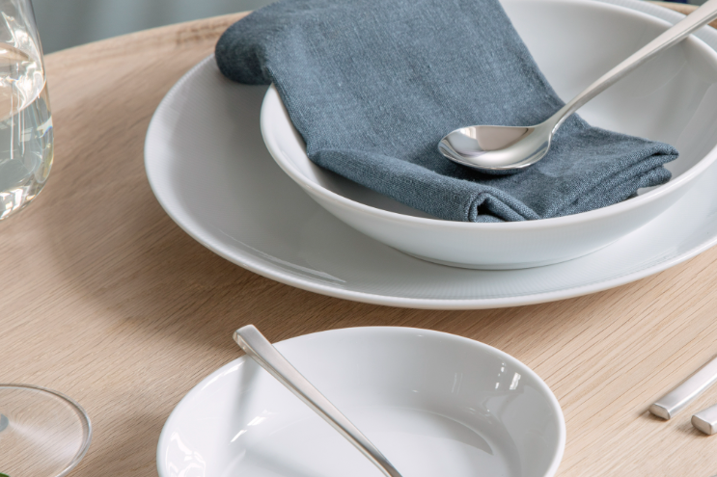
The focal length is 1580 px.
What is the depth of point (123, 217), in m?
0.690
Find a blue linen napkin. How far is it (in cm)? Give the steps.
Pixel: (427, 88)
Opposite edges: (263, 9), (657, 184)
Span in pixels = √((657 − 263)² + (184 − 9)²) = 431 px
Actual span ≈ 19.3 cm
Distance = focal length × actual span ÷ span in pixels = 1580 × 19.3 ÷ 431 = 70.8 cm
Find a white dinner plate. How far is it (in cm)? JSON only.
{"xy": [361, 269], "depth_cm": 63.8}
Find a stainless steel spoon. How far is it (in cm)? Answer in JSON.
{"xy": [540, 136], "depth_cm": 70.0}
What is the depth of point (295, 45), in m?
0.692
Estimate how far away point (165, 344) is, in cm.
61.4
